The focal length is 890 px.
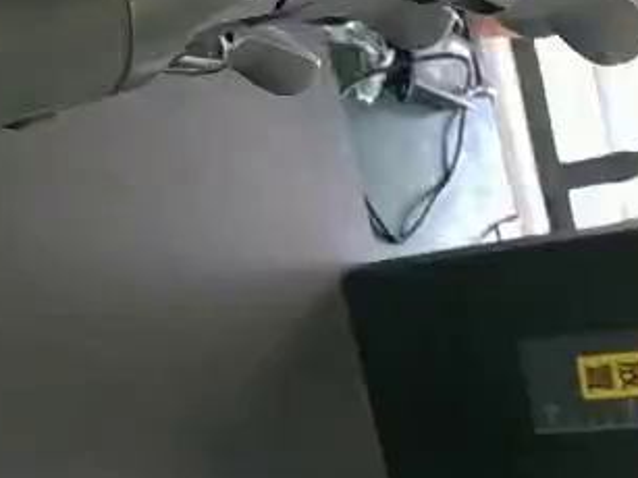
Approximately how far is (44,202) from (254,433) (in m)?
0.15

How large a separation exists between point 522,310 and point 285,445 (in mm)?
136

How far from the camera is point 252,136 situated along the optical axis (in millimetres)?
452

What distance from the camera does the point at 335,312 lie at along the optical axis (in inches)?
19.34

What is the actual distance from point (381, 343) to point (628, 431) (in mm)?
142

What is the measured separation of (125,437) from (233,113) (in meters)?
0.17

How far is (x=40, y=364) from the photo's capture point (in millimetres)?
311

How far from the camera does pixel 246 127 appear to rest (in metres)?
0.45

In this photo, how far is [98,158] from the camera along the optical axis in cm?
35.1

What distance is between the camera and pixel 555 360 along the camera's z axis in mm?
440

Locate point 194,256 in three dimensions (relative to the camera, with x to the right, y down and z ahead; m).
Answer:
(-0.052, 0.008, 0.394)

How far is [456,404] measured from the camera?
475 mm

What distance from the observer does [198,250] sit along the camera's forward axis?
0.40 m

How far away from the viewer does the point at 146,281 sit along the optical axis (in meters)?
0.36

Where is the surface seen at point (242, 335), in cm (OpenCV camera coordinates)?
(-3.4, 4.5, 41.6)

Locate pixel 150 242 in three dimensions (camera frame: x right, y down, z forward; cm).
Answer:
(-6.6, 0.1, 37.0)
